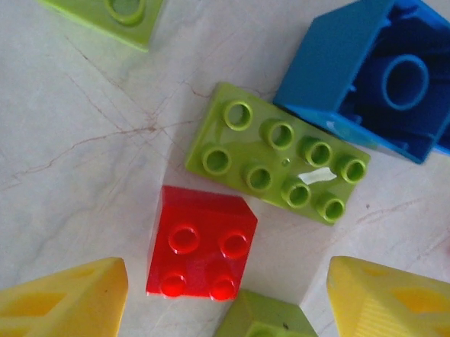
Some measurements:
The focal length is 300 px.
Query: After turning the image 90 degrees counterclockwise, is the red two-by-two lego located at column 202, row 242 above or below the upturned blue lego located at column 381, row 70?
Result: below
Query: To narrow the gap between the long lime lego located at column 278, row 155 and the red two-by-two lego located at column 202, row 242 by nudging only the red two-by-two lego located at column 202, row 242, which side of the red two-by-two lego located at column 202, row 242 do you touch, right or left, in the camera's view?
Result: left
Query: Which side of the long lime lego located at column 278, row 155, left or right from the camera's view, is farther from the upturned blue lego located at column 381, row 70 for a hand to reach in?
Result: left
Query: Moving your eyes upward from the bottom of the picture, which do you hit first: the upturned blue lego located at column 381, row 70 or the red two-by-two lego located at column 202, row 242?
Result: the red two-by-two lego
